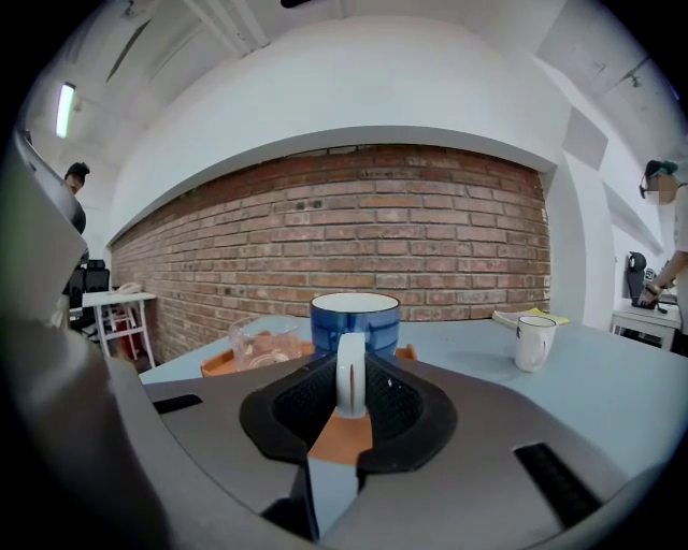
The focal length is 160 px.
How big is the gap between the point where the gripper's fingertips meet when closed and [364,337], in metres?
0.02

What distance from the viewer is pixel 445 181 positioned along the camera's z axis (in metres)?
0.52

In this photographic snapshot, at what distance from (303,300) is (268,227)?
0.34 meters

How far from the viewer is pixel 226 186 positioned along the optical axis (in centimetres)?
65.5

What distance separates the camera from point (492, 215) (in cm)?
49.5

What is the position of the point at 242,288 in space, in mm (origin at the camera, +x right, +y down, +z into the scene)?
(-479, 66, 642)

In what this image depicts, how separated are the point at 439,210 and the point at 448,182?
12.9cm

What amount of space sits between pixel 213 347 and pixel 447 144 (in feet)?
3.17

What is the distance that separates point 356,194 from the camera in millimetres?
569

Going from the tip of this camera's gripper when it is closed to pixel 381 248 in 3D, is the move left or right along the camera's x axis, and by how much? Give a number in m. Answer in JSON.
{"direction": "right", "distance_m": 0.112}

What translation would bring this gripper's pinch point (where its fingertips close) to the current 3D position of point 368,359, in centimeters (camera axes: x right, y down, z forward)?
(1.8, 0.0, -1.2)

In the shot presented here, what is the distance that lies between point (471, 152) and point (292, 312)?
3.251 ft

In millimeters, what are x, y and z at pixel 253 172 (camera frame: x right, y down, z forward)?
(-461, -477, 630)

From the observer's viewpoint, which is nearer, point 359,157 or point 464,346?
point 464,346

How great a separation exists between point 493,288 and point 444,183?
44.0cm

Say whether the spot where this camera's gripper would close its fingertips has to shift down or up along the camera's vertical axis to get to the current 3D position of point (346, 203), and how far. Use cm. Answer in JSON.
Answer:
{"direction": "up", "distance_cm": 31.1}

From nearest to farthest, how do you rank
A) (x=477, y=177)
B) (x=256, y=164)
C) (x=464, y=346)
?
1. (x=464, y=346)
2. (x=477, y=177)
3. (x=256, y=164)

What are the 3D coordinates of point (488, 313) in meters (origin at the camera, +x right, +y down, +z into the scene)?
(0.521, 0.151, 0.502)

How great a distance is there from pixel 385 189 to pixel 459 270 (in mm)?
396

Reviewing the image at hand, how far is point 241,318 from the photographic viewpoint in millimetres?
646

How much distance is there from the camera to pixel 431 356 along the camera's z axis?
317 mm

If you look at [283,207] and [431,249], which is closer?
[431,249]

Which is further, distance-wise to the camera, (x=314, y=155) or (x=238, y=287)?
(x=238, y=287)

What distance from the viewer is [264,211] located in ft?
2.04

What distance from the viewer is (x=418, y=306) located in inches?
21.36

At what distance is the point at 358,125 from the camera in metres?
0.43

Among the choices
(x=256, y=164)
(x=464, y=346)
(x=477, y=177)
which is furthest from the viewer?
(x=256, y=164)
